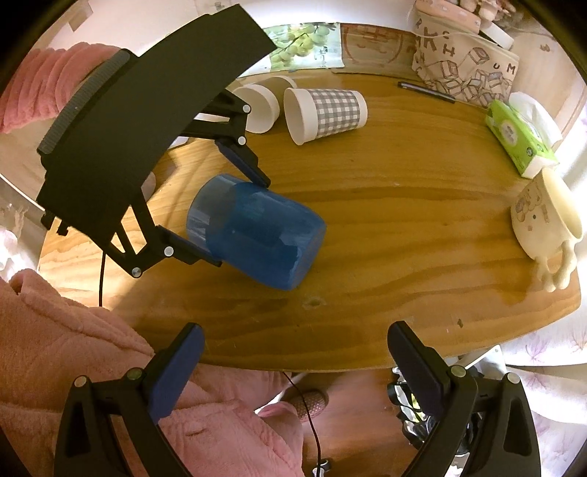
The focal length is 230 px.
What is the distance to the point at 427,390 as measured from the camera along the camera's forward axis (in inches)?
2.69

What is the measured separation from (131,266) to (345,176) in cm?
21.3

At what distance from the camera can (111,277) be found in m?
0.23

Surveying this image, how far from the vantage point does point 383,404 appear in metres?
0.74

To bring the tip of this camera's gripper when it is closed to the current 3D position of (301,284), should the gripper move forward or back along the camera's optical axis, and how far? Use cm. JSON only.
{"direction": "forward", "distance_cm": 6.4}

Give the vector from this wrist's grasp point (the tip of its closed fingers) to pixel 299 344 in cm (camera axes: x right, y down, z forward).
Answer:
(0.1, 3.3, 4.8)

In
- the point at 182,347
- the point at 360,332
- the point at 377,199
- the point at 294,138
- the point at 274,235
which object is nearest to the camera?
the point at 182,347

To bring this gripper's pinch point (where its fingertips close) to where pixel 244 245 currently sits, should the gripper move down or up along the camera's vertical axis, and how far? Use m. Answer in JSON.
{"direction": "up", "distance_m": 0.046}

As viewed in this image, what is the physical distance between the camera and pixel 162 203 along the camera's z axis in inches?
9.81

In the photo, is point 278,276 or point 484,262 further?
point 484,262

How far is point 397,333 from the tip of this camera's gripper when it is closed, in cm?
5.7

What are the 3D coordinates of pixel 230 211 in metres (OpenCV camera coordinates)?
(-0.047, -0.034, 0.153)

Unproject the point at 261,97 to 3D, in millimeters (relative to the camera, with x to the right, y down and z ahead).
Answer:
(-42, -189, 213)

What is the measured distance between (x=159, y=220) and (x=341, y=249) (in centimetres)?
21.9

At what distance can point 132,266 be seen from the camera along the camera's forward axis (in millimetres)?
117

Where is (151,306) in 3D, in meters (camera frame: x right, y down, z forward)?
(-0.158, 0.051, 0.205)

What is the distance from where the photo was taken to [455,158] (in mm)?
220

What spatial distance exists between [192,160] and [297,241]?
0.23 metres

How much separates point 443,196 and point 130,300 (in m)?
0.38

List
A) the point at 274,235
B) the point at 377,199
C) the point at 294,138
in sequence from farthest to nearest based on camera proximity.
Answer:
the point at 294,138 → the point at 377,199 → the point at 274,235

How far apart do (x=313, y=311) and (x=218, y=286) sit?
0.09 m

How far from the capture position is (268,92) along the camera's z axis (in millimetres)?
214

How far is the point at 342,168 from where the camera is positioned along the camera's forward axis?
230 mm

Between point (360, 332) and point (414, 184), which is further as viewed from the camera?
point (414, 184)

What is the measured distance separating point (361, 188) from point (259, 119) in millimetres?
155

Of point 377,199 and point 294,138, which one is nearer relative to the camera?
point 377,199

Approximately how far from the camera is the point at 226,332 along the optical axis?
0.19 m
